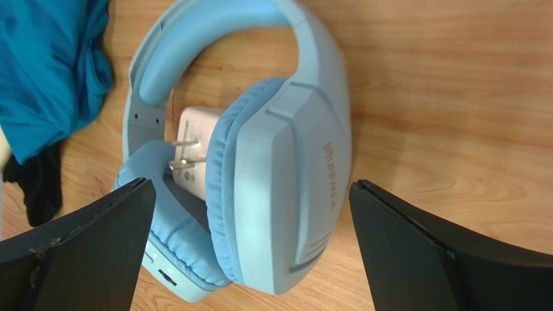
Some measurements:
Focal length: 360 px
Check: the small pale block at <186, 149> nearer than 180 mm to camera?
no

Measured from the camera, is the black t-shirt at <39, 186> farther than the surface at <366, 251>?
yes

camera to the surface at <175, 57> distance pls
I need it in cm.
28.5 cm

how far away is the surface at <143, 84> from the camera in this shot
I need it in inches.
11.4 in

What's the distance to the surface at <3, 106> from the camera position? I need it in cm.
37.5 cm

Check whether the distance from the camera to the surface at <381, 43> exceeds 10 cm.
yes

